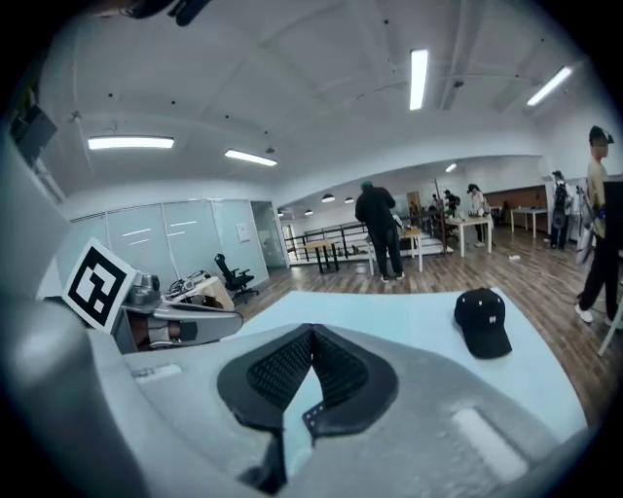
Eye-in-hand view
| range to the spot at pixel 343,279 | 2.82m |
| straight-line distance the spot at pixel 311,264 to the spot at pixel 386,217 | 2.93m |
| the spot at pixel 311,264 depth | 4.55m |
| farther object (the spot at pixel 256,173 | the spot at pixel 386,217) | the spot at pixel 256,173 |
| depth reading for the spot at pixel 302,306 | 0.77m |
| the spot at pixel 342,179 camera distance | 3.52m |
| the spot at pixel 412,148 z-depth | 2.56m |
